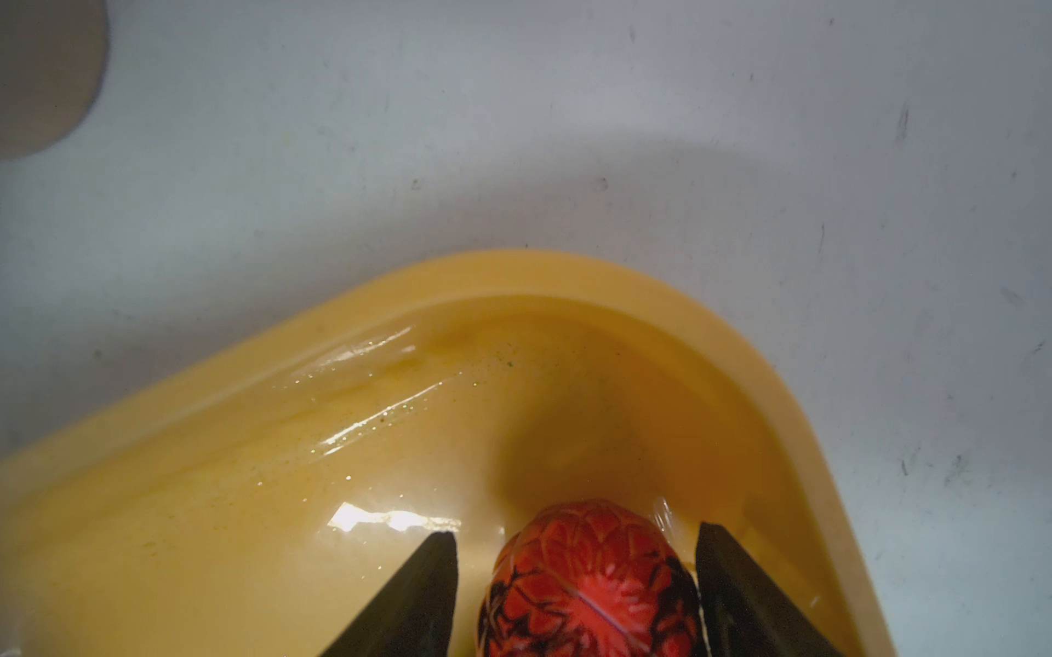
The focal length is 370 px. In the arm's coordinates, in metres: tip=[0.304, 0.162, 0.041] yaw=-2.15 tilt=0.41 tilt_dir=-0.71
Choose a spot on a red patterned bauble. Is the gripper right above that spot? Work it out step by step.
Red patterned bauble: pixel (590, 581)
Going straight down, the gripper lands at: (557, 549)
Error right in the picture: about 0.004 m
Error up in the picture: about 0.006 m (measured in the arm's xy plane; from this camera angle, the point appears below the landing spot)
Picture right, in the arm's axes = (cos(yaw), sin(yaw)) = (cos(-2.15), sin(-2.15)) = (-0.547, -0.837)
Picture up, in the arm's axes = (-sin(yaw), cos(yaw)) = (0.837, -0.547)
Move = error right * picture right + error up * picture up = 0.004 * (-0.547, -0.837) + 0.006 * (0.837, -0.547) = (0.003, -0.007) m
Target = tip + move = (0.304, 0.162) + (0.003, -0.007) = (0.307, 0.155) m
Distance to move = sqrt(0.003^2 + (-0.007)^2) = 0.008 m
Lined up (within 0.02 m)? 0.008 < 0.02, so yes
